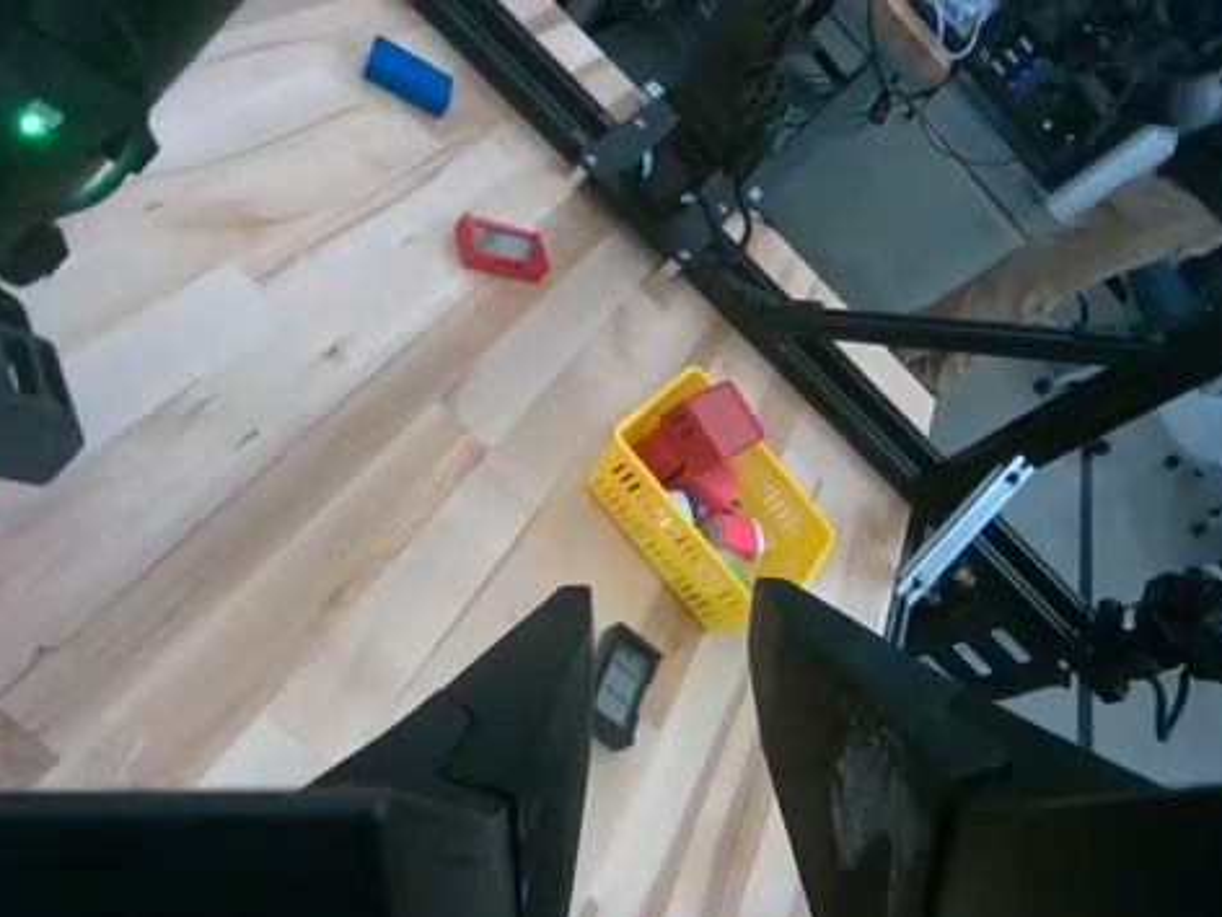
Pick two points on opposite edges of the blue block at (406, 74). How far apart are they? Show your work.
Actual size ~ 6.5 cm
Edges: (368, 53), (451, 100)
Size in pixels = sqrt((451 - 368)**2 + (100 - 53)**2) = 95 px
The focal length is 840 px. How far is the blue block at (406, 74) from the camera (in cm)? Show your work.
Distance = focal length * actual size / size in pixels = 840 * 6.5 / 95 = 57.5 cm
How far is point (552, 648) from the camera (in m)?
0.08
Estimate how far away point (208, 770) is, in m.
0.34
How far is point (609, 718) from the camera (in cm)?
44.8
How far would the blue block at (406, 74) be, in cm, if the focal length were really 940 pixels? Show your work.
Distance = focal length * actual size / size in pixels = 940 * 6.5 / 95 = 64.3 cm
